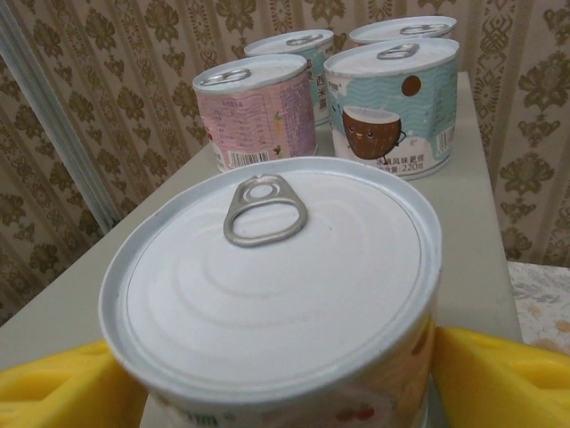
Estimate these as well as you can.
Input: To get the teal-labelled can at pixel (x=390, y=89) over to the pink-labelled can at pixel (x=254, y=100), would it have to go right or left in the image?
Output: left
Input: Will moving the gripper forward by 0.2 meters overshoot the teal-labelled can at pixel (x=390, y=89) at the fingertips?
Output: yep
